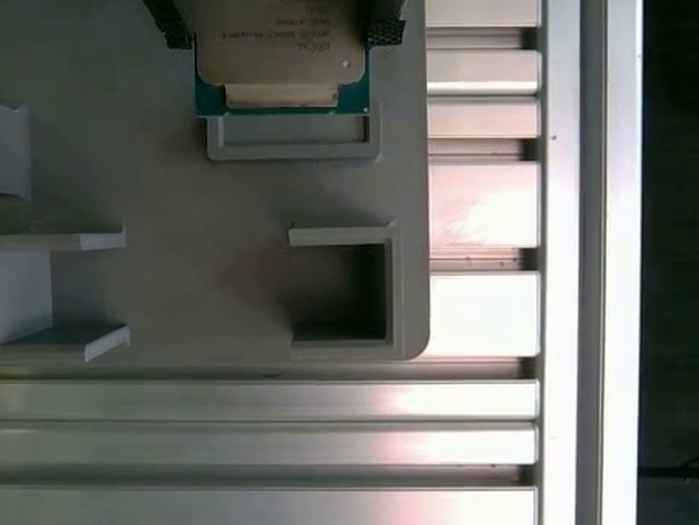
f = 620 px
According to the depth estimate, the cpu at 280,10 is 151 millimetres from the camera.
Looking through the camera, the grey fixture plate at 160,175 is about 214 millimetres away.
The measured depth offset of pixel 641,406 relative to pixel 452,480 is 869 millimetres.
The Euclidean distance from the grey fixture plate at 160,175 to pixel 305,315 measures 71 millimetres.
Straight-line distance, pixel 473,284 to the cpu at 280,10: 121 millimetres.
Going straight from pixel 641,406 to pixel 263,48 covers 1129 millimetres.
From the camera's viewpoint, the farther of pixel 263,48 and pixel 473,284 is pixel 473,284.
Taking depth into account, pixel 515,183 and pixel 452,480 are 112 millimetres apart.
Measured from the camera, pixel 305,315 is 218 millimetres away.
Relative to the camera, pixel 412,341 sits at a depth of 220 millimetres.
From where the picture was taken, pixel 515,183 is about 226 millimetres away.
